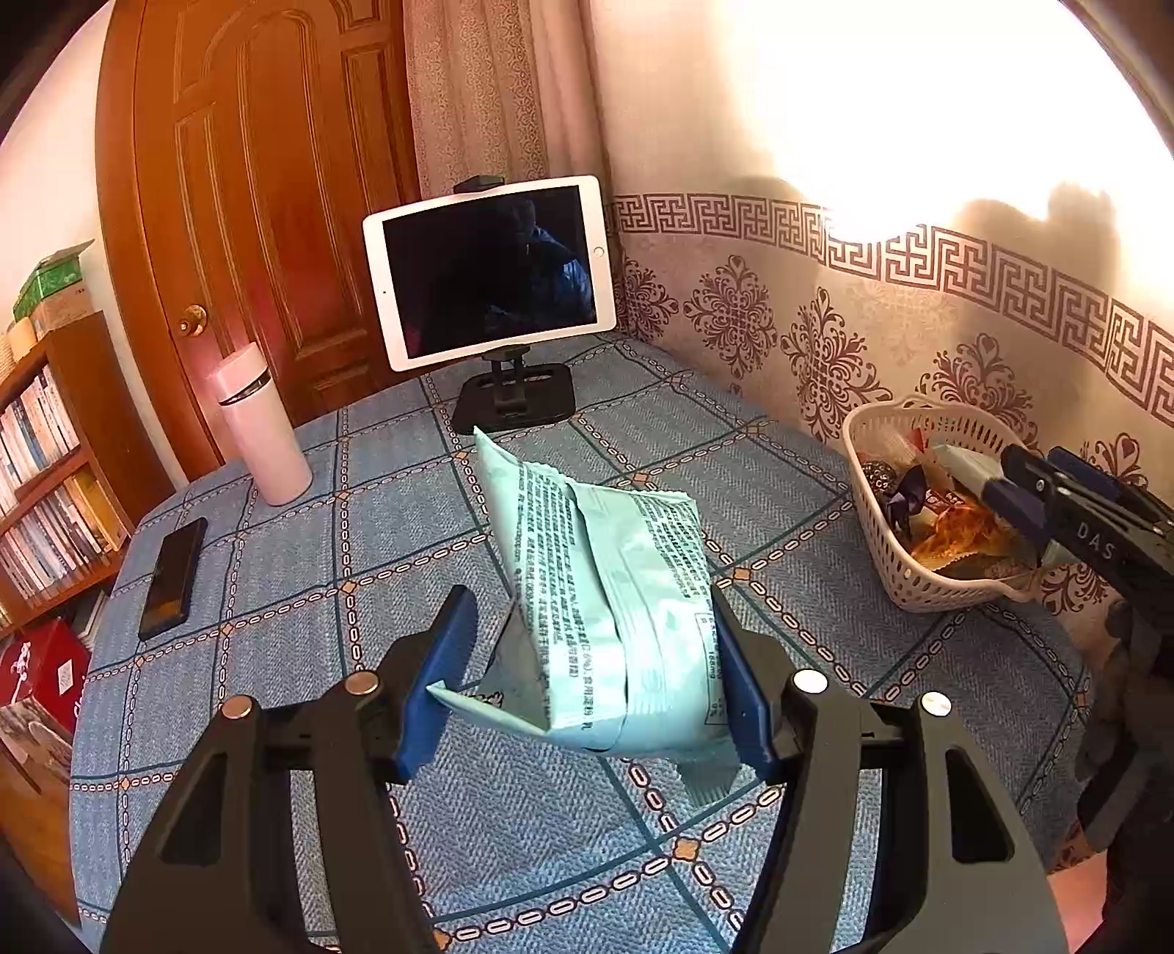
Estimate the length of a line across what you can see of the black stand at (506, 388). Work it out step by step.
True size ≈ 14.0 cm
Opposite edges: (459, 395), (572, 379)
Apparent size = √((572 - 459)² + (395 - 379)²) = 114 px
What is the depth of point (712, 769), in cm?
9.3
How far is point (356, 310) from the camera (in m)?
0.864
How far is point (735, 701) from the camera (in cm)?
8.1
